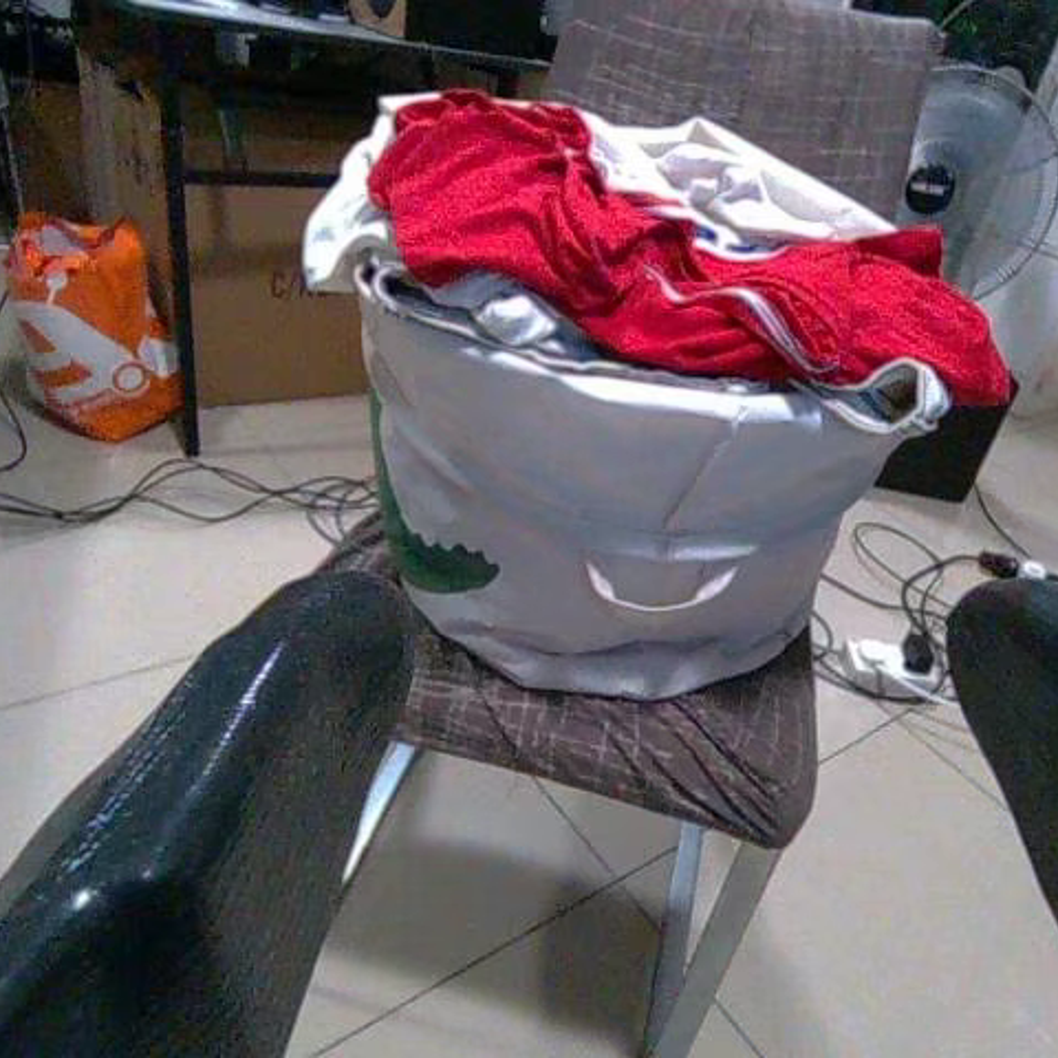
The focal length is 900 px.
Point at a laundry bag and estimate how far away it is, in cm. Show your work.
Position in the image: (102, 358)
Endpoints: (72, 223), (116, 439)
Apparent size = sqrt((116 - 72)^2 + (439 - 223)^2) = 220 px
True size ≈ 34.5 cm
Distance from the camera = focal length * true size / apparent size = 900 * 34.5 / 220 = 141.1 cm
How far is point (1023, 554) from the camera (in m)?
1.852
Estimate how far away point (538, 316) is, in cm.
47.9
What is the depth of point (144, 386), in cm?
145.1
